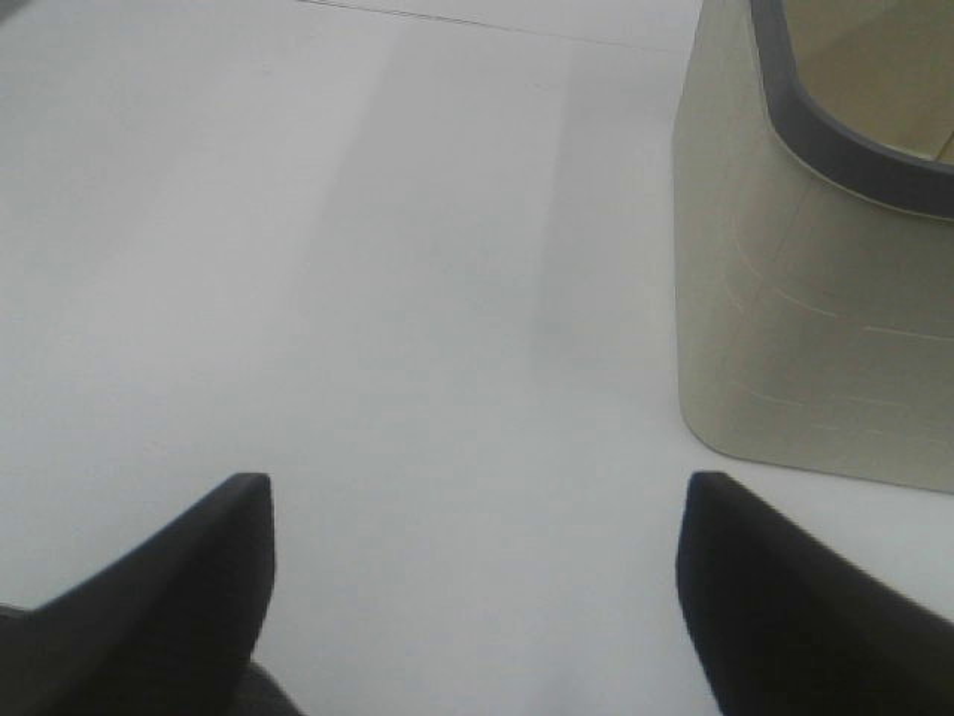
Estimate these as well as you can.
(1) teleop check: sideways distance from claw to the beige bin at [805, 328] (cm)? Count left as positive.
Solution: -14.1
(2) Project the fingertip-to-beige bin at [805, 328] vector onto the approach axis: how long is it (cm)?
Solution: 18.8
